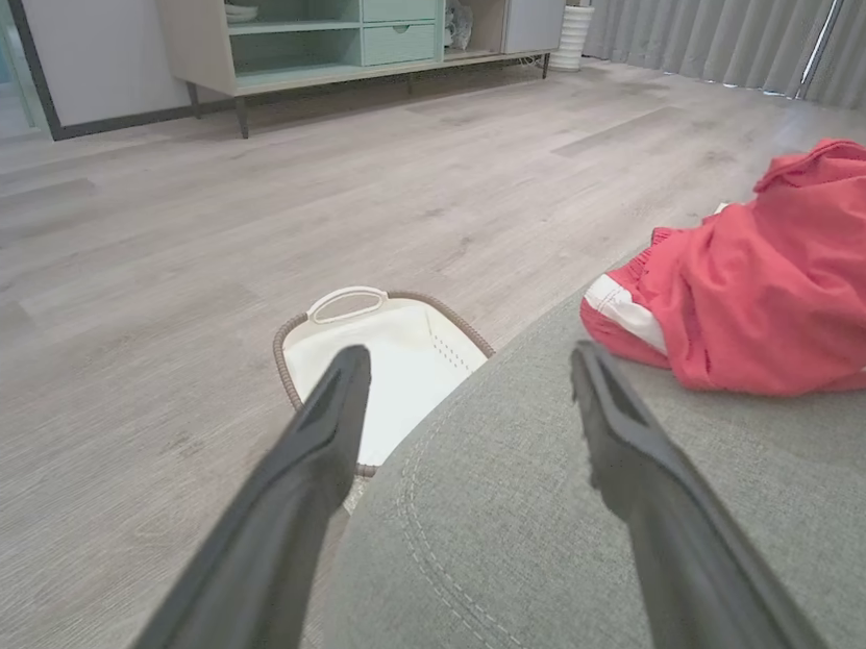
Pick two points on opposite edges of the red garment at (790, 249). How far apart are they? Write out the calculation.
Actual span ≈ 13.0 cm
Edges: (768, 170), (830, 389)
Apparent span = √((830 − 768)² + (389 − 170)²) = 228 px
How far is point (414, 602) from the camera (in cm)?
21.8
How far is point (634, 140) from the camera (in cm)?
203.4
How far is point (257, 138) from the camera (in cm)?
176.1
